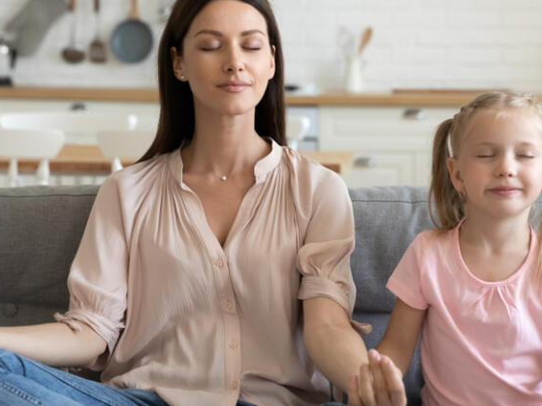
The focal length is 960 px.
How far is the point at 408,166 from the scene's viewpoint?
4.31m

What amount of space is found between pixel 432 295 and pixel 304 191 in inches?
11.3

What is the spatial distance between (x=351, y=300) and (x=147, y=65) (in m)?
3.62

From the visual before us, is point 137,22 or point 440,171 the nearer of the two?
point 440,171

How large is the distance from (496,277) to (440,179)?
0.21m

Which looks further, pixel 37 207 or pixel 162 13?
pixel 162 13

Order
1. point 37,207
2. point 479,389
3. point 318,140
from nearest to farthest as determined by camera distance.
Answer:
point 479,389
point 37,207
point 318,140

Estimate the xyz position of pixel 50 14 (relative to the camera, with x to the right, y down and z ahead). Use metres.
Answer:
(-1.14, -0.98, 5.03)

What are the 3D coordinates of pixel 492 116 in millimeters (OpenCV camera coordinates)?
(351, -137, 1509)

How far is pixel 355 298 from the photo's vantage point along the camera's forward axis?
1.69 meters

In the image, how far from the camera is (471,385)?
1547 mm

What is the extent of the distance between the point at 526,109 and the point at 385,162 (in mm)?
2816

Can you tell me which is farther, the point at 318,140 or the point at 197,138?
the point at 318,140

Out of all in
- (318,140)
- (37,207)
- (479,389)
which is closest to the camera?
(479,389)

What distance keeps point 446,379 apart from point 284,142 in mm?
534

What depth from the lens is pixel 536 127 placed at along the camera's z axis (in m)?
1.51

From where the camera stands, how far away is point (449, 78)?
480cm

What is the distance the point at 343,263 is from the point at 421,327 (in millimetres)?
175

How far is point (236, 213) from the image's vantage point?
5.53ft

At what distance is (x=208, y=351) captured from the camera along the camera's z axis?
5.30 feet

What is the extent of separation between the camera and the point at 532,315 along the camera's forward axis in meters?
1.53

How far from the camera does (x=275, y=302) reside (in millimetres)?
1604

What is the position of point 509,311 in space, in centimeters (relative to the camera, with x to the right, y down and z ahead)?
(38, 17, 152)
